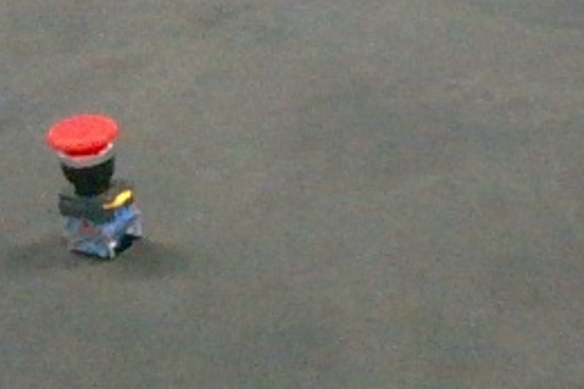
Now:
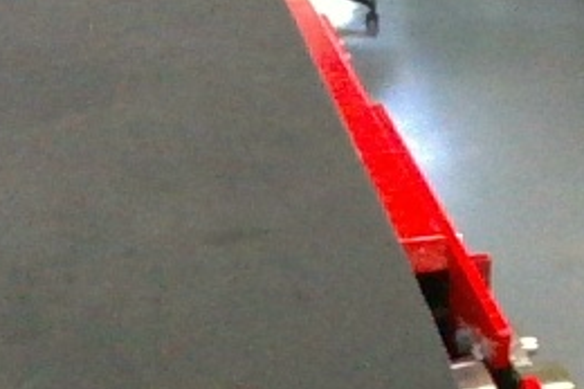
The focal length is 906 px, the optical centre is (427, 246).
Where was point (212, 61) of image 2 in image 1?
[567, 121]
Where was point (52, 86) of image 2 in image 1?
[391, 133]
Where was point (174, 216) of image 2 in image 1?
[554, 347]
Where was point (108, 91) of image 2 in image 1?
[454, 147]
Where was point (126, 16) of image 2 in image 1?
[462, 50]
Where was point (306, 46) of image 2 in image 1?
out of view
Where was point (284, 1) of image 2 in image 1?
out of view
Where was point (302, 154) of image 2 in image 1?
out of view
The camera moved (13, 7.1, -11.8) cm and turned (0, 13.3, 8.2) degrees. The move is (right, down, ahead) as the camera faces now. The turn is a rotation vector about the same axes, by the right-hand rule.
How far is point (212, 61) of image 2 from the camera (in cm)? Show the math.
Match in image 1: (567, 121)
Lens distortion: small
With the camera's turn undone = (567, 121) rotated by (0, -13.3, -8.2) degrees = (337, 118)
Shift in x = 337 - 212 = 125 px
Pixels from centre = 337 - 427 = -90 px
Depth = (focal length · move right - pixels from centre · move ahead) / shift = (906 · 13 - (-90) · (-11.8)) / 125 = (11778 - 1062) / 125 = 10716 / 125 = 85.7 cm
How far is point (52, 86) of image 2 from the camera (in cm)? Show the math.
Match in image 1: (391, 133)
Lens distortion: small
With the camera's turn undone = (391, 133) rotated by (0, -13.3, -8.2) degrees = (158, 151)
Shift in x = 158 - 52 = 106 px
Pixels from centre = 158 - 427 = -269 px
Depth = (focal length · move right - pixels from centre · move ahead) / shift = (906 · 13 - (-269) · (-11.8)) / 106 = (11778 - 3174.2) / 106 = 8603.8 / 106 = 81.2 cm
